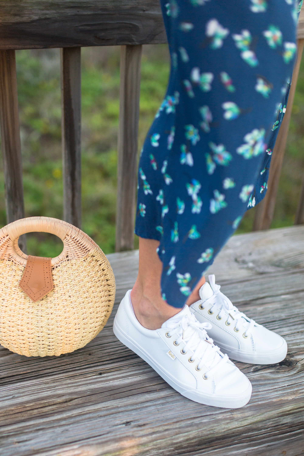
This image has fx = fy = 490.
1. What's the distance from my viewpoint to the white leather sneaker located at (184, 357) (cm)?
78.5 cm
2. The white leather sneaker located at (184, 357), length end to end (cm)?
25.1 cm
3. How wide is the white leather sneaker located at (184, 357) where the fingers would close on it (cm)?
11.1 cm
